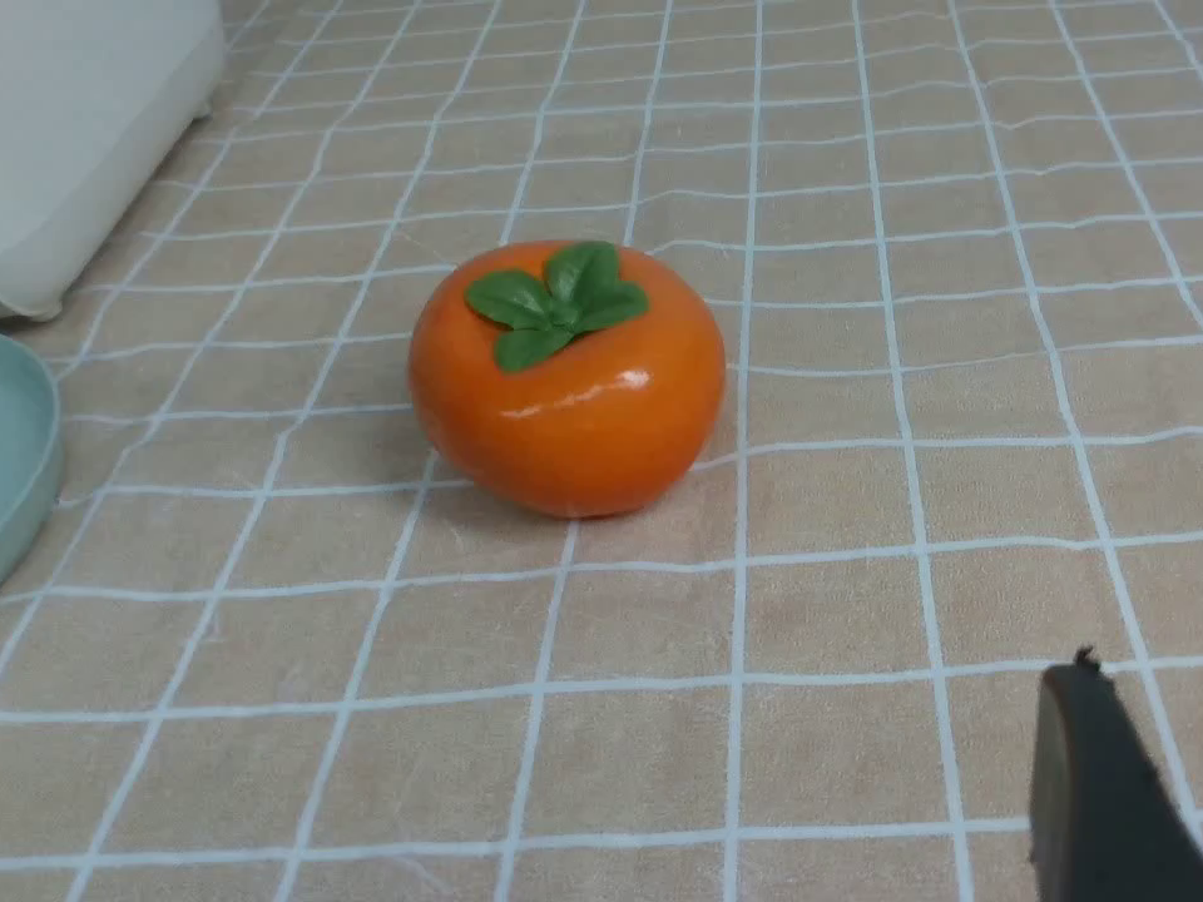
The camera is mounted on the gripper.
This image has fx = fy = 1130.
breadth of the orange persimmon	84 millimeters.
